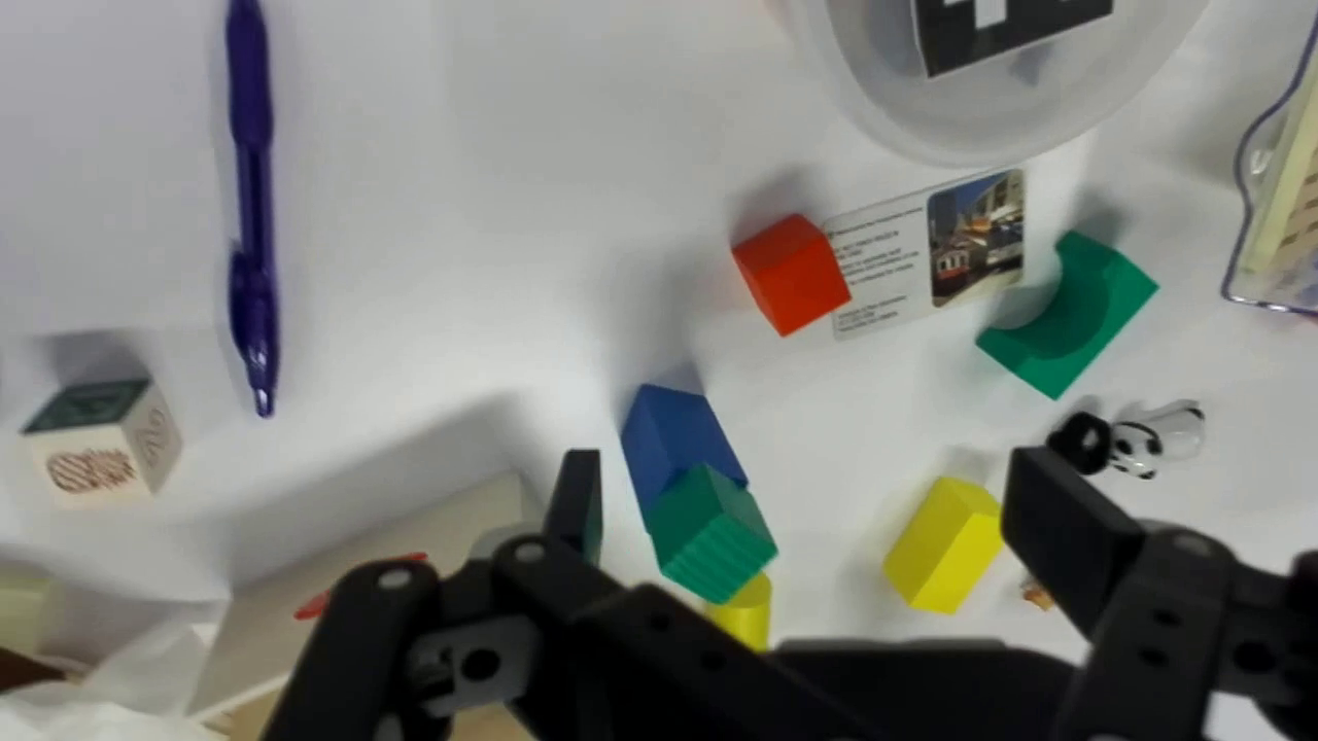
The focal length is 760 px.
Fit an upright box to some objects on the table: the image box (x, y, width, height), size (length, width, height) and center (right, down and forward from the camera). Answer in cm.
- wooden letter block: [23, 380, 158, 127], [3.3, 3.1, 2.9], [-18.7, 2.3, 26.0] cm
- wooden letter block: [733, 214, 118, 123], [3.1, 3.0, 3.0], [4.6, -3.7, 27.8] cm
- green arch block: [976, 232, 181, 167], [6.0, 2.9, 3.0], [16.6, -2.4, 31.3] cm

